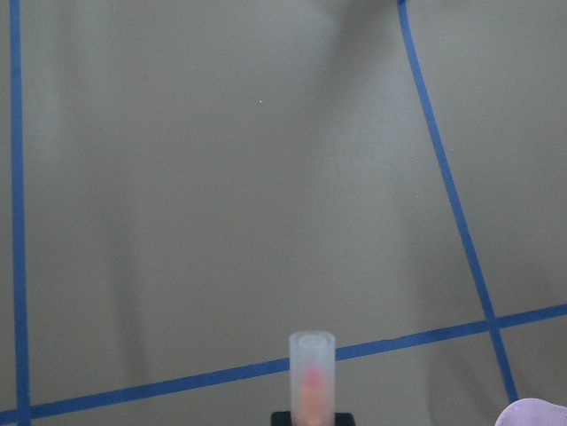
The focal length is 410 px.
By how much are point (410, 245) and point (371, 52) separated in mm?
208

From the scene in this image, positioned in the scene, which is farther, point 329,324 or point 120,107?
point 120,107

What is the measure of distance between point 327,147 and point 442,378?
23.4 centimetres

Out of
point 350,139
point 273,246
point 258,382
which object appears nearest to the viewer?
point 258,382

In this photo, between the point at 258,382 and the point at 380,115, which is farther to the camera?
the point at 380,115

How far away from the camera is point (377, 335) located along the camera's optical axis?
36.4 centimetres

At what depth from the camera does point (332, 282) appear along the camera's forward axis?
372 millimetres

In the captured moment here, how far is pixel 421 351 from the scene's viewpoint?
0.364 m

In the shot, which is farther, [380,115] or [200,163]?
[380,115]

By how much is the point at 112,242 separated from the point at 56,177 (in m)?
0.080

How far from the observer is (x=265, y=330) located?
0.356 metres

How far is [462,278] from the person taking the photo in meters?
0.385

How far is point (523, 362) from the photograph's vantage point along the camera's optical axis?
37.0 cm

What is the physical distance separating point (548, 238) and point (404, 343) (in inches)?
7.22

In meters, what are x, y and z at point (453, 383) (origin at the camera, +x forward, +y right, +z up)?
(0.360, 0.149, -0.148)

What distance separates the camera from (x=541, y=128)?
435 millimetres

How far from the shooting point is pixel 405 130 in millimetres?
417

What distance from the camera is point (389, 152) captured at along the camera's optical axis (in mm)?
410

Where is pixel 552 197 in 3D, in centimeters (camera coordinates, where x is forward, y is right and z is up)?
(41.5, 27.2, 1.7)

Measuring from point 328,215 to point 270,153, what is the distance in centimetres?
8.1

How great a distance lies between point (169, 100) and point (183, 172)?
0.249ft

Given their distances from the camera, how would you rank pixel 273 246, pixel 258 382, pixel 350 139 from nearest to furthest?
pixel 258 382 → pixel 273 246 → pixel 350 139

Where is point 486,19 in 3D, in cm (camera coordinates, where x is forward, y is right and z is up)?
(46.3, 23.0, 22.0)
